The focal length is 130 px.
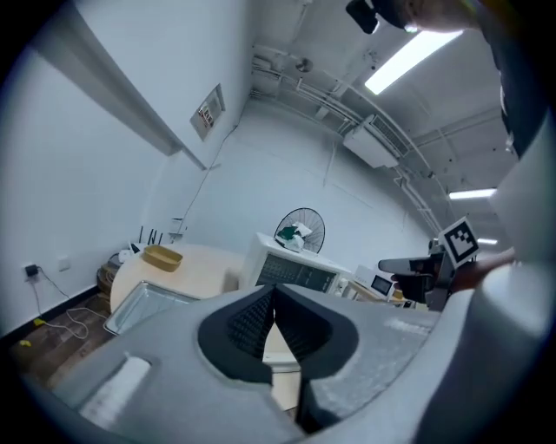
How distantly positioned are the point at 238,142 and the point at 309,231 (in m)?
1.98

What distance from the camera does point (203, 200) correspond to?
177.0cm

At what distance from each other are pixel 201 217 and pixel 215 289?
157.5 centimetres

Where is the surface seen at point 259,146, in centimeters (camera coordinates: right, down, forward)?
(-24.2, -118.4, 191.8)

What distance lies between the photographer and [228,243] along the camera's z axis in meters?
1.87

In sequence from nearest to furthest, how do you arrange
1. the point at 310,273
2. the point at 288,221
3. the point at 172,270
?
1. the point at 172,270
2. the point at 310,273
3. the point at 288,221

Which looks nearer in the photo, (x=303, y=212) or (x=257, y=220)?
(x=303, y=212)

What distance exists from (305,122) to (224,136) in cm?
141.5

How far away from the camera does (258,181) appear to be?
1932 mm

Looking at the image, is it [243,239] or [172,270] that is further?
[243,239]

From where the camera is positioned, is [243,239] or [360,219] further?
[360,219]

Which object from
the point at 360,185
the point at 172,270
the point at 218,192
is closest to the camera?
the point at 172,270

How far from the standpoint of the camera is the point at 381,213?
2.38 metres

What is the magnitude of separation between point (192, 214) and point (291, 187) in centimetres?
154.8

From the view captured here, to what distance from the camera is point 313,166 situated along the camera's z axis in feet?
6.82

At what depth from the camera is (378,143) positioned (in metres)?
1.56

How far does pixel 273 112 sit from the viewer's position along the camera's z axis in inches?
75.06

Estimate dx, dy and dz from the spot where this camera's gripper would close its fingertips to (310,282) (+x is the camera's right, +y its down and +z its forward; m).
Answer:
(0.176, 0.265, 0.516)

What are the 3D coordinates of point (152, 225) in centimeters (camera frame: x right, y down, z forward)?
(-128.3, 4.8, 109.0)

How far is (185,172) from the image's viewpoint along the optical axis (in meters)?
1.32

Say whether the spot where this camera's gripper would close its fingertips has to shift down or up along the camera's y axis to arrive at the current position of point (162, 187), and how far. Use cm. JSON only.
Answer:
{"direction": "up", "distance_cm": 38.5}

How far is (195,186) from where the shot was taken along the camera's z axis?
166.1cm

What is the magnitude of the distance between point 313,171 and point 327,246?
4.322 ft

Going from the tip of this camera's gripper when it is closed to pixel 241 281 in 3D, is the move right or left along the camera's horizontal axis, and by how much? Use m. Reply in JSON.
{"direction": "left", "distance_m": 0.157}

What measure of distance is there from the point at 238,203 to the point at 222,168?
0.58 metres

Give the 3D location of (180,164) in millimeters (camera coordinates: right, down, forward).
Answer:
(-1016, -608, 1179)

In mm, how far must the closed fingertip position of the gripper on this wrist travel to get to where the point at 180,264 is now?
631
